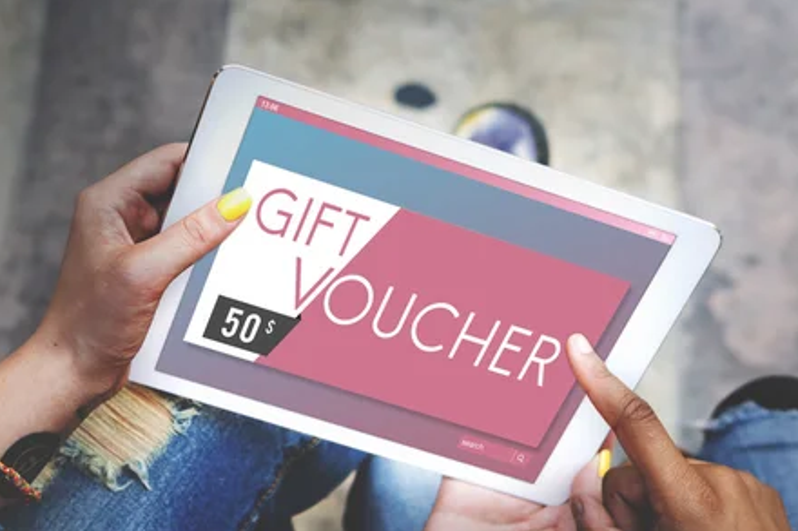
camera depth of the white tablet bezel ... 61.0 cm.
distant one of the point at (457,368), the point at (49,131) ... The point at (49,131).
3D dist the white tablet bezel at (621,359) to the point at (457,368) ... 6.8 cm.
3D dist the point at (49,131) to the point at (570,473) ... 45.8 cm.
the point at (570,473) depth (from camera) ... 63.2 cm.
